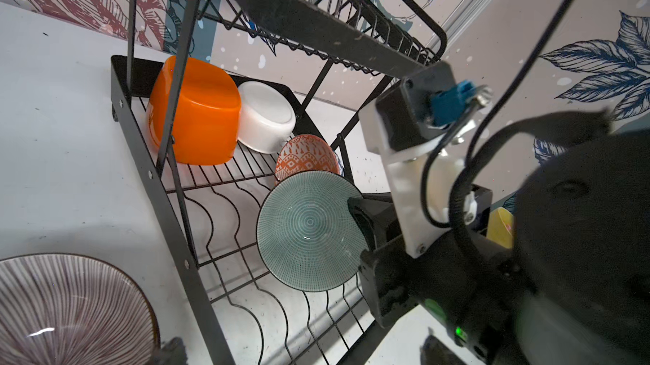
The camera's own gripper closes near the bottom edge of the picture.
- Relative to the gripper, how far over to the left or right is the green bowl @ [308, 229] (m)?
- Approximately 0.008 m to the right.
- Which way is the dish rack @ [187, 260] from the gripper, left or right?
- Left, I think.
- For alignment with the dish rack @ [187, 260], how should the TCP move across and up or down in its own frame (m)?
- Move the gripper 0.100 m to the left and 0.047 m down.
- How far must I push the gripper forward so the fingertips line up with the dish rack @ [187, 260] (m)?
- About 0.114 m, forward only.
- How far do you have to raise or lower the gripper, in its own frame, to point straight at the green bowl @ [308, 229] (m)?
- It's 0.044 m down in the gripper's frame.
